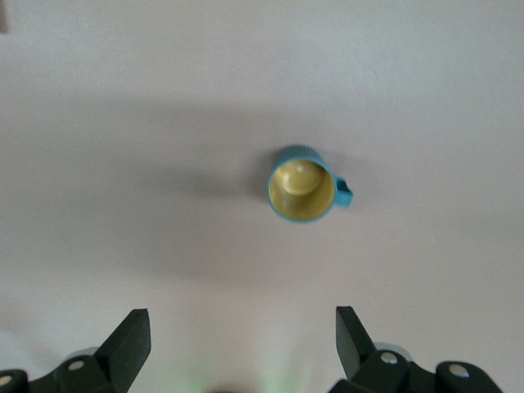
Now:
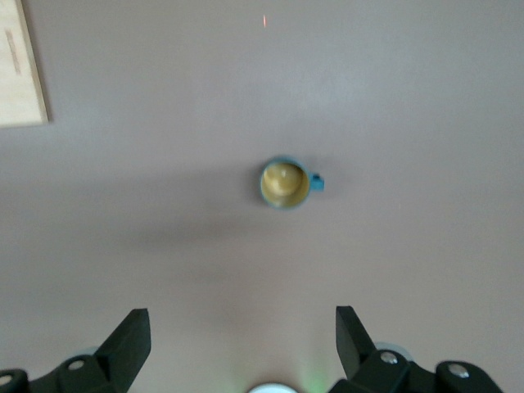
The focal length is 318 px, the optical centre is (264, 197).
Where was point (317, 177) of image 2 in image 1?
[344, 186]
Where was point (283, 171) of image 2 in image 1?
[300, 166]
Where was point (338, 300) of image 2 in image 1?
[329, 325]
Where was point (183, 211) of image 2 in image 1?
[165, 187]
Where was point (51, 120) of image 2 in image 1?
[4, 30]
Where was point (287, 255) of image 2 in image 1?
[282, 265]
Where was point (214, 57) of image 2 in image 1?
out of view
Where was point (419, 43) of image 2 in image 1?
out of view
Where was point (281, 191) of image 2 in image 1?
[292, 190]
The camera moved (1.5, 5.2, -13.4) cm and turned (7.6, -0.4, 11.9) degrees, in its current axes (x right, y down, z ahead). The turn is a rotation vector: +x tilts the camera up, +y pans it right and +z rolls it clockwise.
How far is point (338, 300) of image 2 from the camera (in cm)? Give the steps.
In image 1: (329, 325)
Lens distortion: small
With the camera's turn undone = (329, 325) rotated by (-7.6, 0.4, -11.9) degrees = (367, 359)
Disparity in y = 359 − 300 = 59 px
Pixels from centre = 359 − 197 = 162 px
Depth = (focal length × move down − pixels from centre × move ahead) ÷ disparity = (318 × 5.2 − 162 × (-13.4)) ÷ 59 = (1653.6 − (-2170.8)) ÷ 59 = 3824.4 ÷ 59 = 64.8 cm
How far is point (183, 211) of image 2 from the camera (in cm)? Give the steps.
In image 1: (165, 187)
Lens distortion: small
With the camera's turn undone = (165, 187) rotated by (-7.6, 0.4, -11.9) degrees = (171, 250)
Disparity in y = 250 − 211 = 39 px
Pixels from centre = 250 − 197 = 53 px
Depth = (focal length × move down − pixels from centre × move ahead) ÷ disparity = (318 × 5.2 − 53 × (-13.4)) ÷ 39 = (1653.6 − (-710.2)) ÷ 39 = 2363.8 ÷ 39 = 60.6 cm
